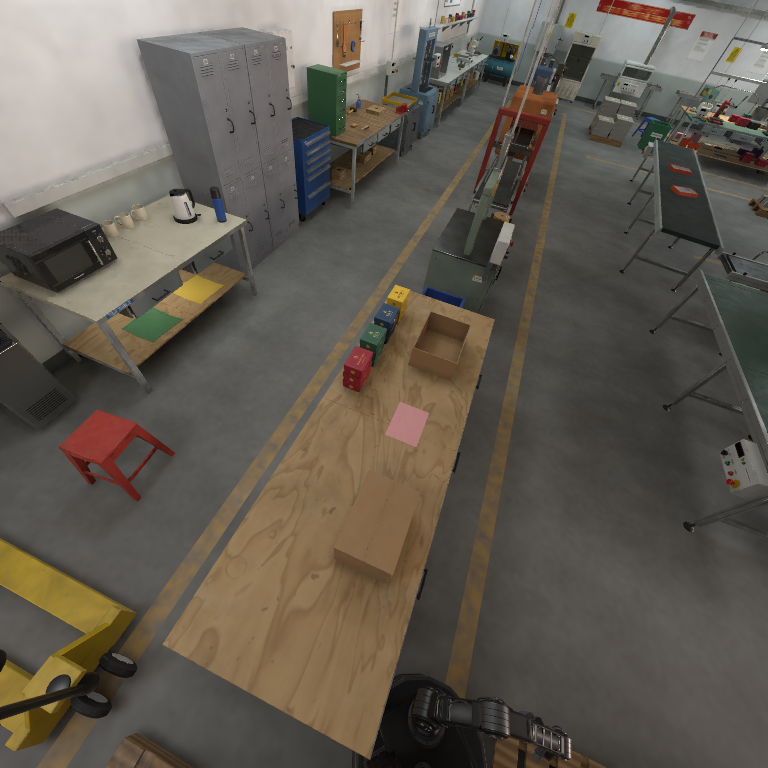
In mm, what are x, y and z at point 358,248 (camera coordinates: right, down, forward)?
(-327, -1738, 4391)

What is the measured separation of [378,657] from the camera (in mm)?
1261

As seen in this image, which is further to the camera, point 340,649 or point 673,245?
point 673,245

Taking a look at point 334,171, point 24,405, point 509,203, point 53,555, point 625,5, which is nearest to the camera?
point 53,555

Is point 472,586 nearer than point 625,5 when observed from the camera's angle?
Yes

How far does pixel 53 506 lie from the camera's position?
215.4 centimetres

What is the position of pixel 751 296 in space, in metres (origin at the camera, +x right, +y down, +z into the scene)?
(3.646, -0.868, 3.397)

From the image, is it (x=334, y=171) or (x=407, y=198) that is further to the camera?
(x=407, y=198)

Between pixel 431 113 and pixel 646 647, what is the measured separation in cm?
896.5

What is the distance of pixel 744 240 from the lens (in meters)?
6.040

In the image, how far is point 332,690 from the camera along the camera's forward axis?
3.905 feet

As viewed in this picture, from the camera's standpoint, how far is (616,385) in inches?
134.75

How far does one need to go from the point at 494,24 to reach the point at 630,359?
1364.4 centimetres

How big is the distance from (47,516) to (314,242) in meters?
3.646

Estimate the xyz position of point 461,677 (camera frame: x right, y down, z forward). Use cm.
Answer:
(42.5, 161.1, 187.9)

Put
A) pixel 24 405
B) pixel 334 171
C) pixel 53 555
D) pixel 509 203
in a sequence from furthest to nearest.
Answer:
1. pixel 334 171
2. pixel 509 203
3. pixel 24 405
4. pixel 53 555

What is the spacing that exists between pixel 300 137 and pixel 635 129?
37.562ft

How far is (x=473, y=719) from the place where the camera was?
3.940ft

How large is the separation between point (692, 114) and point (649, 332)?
8667mm

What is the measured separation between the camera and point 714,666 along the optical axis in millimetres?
2053

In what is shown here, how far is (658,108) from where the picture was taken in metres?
11.103

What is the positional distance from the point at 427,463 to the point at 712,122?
38.584 feet

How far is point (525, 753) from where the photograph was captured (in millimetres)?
1645
